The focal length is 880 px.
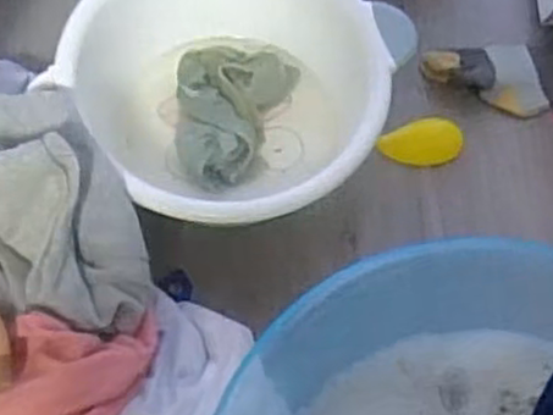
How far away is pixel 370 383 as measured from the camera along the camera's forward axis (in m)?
0.619

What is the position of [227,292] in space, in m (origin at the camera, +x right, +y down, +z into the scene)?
(-0.040, 0.069, 0.716)

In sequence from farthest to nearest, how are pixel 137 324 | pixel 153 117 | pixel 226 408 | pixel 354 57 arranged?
pixel 153 117 > pixel 354 57 > pixel 137 324 > pixel 226 408

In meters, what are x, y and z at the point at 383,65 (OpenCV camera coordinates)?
(0.083, -0.110, 0.690)

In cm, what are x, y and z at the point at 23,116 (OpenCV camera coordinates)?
(-17.9, -6.4, 63.8)

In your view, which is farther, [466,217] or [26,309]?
[466,217]

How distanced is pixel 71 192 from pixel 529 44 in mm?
450

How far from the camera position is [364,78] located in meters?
0.698

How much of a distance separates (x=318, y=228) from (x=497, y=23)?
0.274 metres

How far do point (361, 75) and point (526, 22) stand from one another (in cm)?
21.8

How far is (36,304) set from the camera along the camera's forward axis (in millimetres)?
577

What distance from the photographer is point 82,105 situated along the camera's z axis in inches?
25.74

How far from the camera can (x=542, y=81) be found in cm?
79.0

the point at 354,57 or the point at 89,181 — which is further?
the point at 354,57

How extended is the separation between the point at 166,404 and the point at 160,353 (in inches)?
1.48

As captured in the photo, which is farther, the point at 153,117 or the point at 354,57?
the point at 153,117

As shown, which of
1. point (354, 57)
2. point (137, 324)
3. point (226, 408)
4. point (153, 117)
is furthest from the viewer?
point (153, 117)

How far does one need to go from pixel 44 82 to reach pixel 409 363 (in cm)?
34.2

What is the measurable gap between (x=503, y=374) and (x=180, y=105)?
0.346 m

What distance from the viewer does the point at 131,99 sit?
2.542 feet

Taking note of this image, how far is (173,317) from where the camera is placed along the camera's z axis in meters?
0.624

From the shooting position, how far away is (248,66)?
76.8 centimetres

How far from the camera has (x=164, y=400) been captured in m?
0.582
